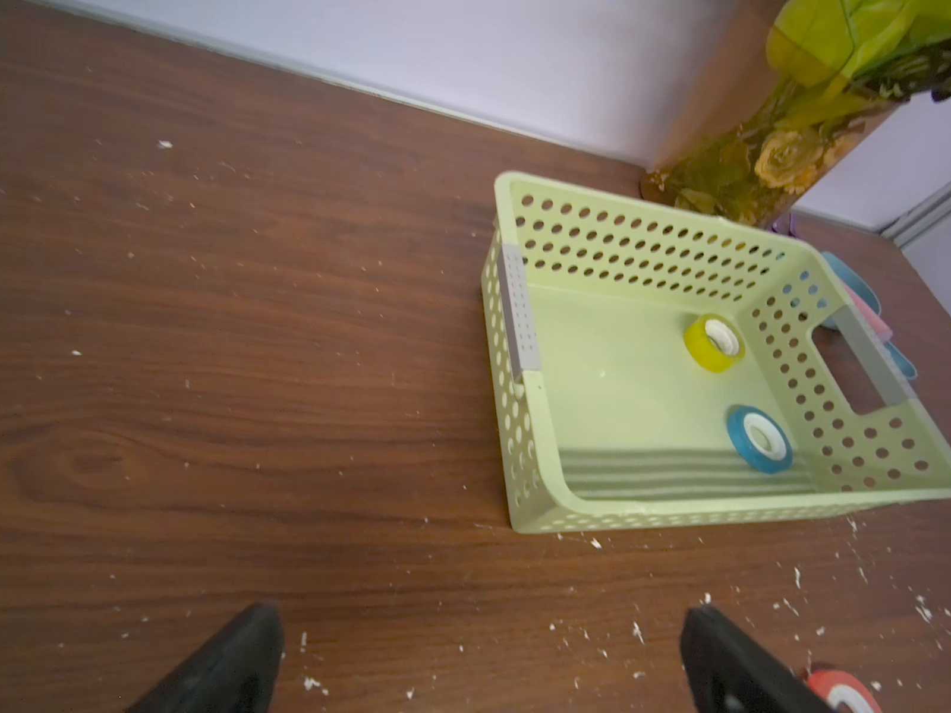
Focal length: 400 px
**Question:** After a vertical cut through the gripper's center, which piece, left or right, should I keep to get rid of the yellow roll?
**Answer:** Left

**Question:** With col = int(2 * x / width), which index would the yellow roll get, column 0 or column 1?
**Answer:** Column 1

